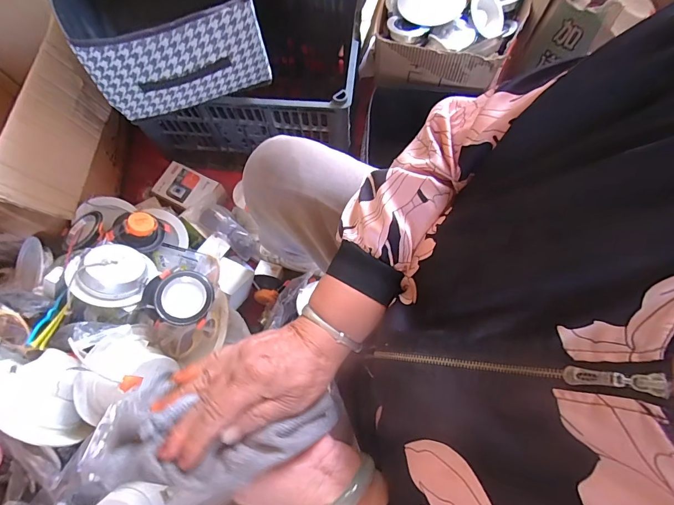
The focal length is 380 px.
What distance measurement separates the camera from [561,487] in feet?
0.57

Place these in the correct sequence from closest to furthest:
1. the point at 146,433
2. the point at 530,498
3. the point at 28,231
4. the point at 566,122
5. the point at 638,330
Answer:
1. the point at 638,330
2. the point at 530,498
3. the point at 566,122
4. the point at 146,433
5. the point at 28,231

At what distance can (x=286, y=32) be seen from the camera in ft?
3.31

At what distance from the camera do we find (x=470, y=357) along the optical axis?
23.4 centimetres

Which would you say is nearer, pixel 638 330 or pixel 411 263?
pixel 638 330

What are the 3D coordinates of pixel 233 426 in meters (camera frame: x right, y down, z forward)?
(-0.075, 0.126, 0.273)

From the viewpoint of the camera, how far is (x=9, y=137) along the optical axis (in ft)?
2.10

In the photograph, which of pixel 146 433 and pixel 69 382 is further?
pixel 69 382

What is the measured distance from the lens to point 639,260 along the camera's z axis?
16.8 centimetres

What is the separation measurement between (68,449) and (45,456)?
4.3cm

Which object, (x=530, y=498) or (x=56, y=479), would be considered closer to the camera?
(x=530, y=498)

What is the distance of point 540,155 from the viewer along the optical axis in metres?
0.24

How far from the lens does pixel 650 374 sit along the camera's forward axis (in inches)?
6.05

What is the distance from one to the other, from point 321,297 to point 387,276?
0.198 ft

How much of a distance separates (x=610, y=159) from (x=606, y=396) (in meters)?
0.12

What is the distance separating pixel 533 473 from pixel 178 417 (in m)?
0.24

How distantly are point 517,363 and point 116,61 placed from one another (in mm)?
684

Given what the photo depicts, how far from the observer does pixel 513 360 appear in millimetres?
212

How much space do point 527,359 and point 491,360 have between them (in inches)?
0.91

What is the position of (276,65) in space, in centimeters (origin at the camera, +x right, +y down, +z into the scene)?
(-17.7, -55.3, 110.9)

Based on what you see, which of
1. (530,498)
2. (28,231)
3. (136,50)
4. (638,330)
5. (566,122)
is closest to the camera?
(638,330)

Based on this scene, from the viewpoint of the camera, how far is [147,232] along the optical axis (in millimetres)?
745

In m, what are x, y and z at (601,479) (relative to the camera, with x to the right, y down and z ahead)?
(0.115, 0.099, 0.163)
